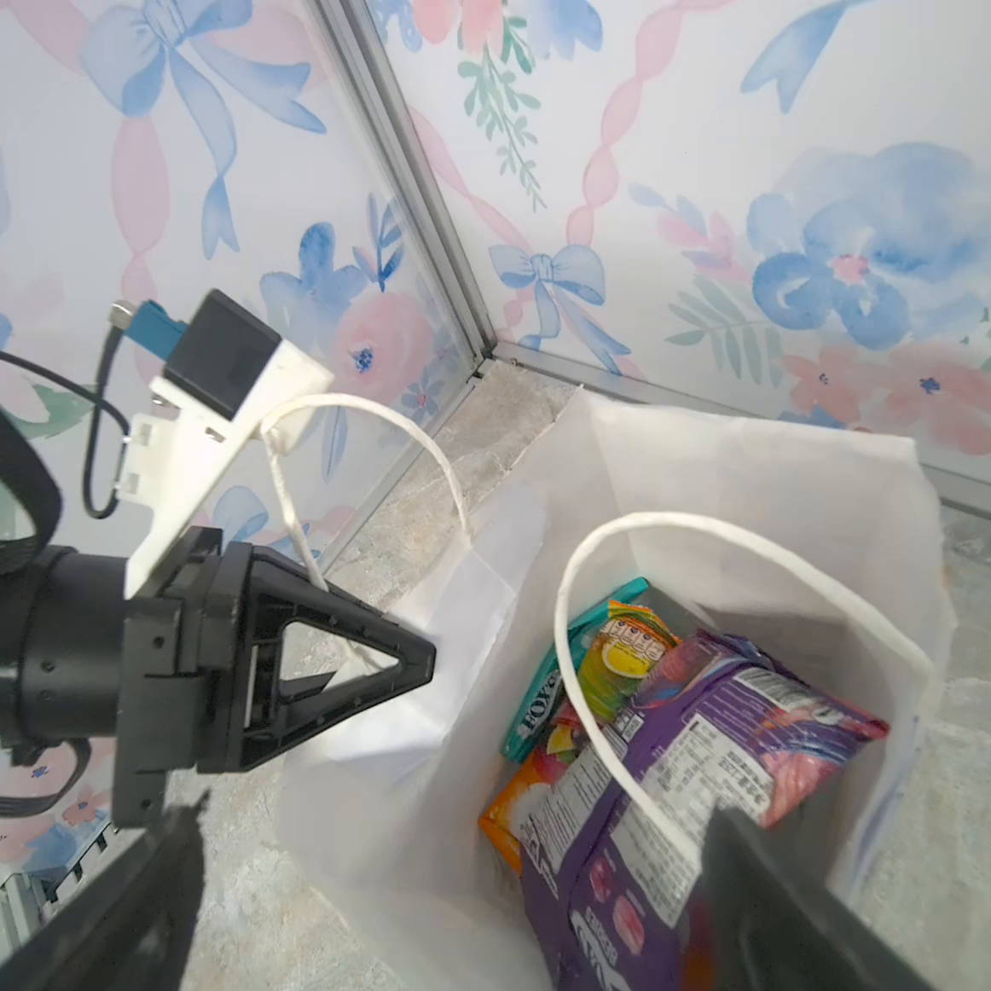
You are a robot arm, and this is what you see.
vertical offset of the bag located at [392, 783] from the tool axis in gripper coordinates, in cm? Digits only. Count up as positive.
-11.5

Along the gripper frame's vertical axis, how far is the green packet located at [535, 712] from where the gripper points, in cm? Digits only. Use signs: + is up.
-15.8

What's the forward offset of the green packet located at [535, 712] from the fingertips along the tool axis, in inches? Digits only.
7.3

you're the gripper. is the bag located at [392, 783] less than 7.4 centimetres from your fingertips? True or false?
False

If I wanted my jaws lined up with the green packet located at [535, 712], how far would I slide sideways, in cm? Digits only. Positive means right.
4.9

